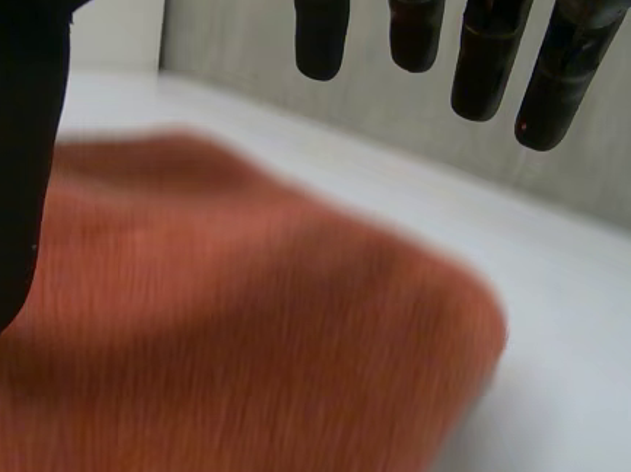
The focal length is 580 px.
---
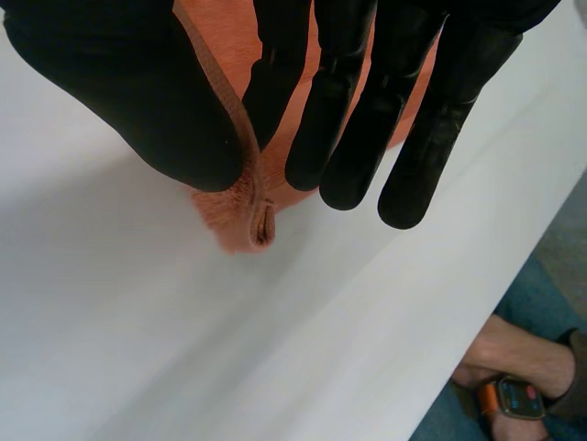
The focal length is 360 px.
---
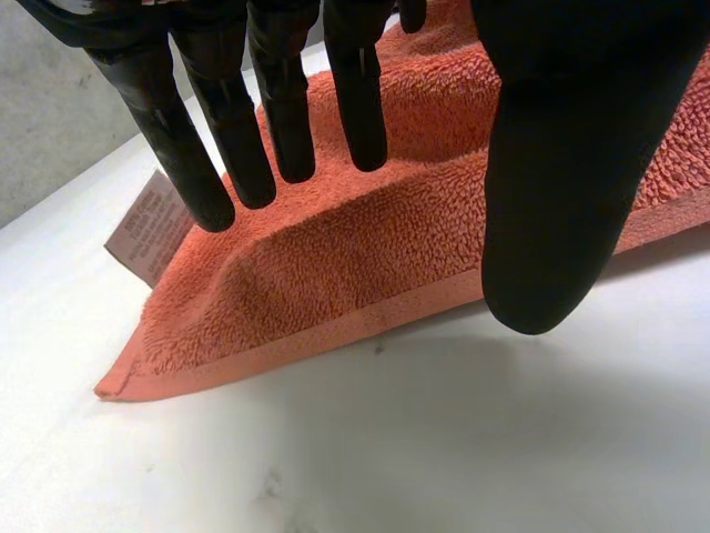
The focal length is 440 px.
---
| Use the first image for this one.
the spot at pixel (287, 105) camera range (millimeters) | 784 |
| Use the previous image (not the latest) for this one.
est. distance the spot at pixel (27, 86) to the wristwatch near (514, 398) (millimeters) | 510 |
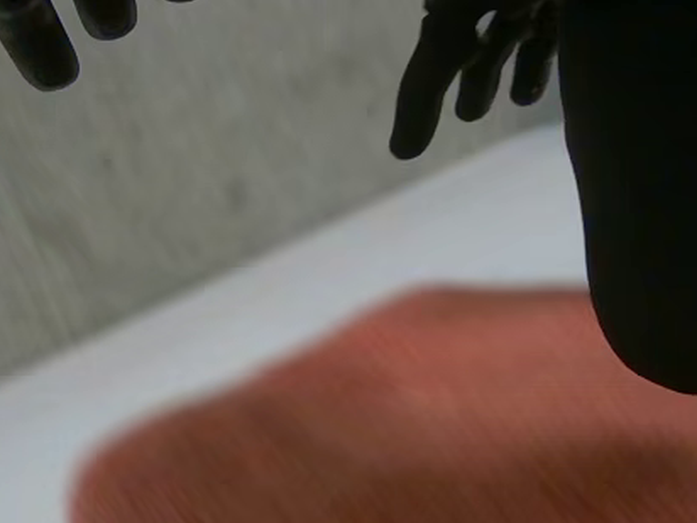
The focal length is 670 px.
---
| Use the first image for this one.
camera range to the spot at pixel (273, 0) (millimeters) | 768 |
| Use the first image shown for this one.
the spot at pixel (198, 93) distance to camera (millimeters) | 778 |
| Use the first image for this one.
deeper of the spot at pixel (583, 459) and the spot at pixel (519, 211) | spot at pixel (519, 211) |
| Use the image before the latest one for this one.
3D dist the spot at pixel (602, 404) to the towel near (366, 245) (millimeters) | 100 |
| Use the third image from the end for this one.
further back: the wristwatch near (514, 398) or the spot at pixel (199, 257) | wristwatch near (514, 398) |
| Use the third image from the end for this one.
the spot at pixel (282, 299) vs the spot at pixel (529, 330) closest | spot at pixel (282, 299) |
